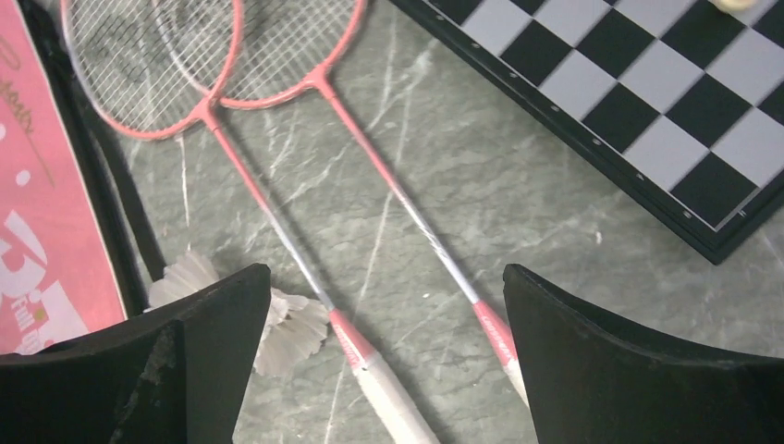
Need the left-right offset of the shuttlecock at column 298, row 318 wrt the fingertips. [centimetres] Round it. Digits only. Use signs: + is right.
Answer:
-7
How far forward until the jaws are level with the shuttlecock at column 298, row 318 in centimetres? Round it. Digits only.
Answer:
6
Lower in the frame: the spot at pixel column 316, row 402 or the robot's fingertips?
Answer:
the spot at pixel column 316, row 402
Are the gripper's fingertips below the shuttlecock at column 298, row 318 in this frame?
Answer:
no
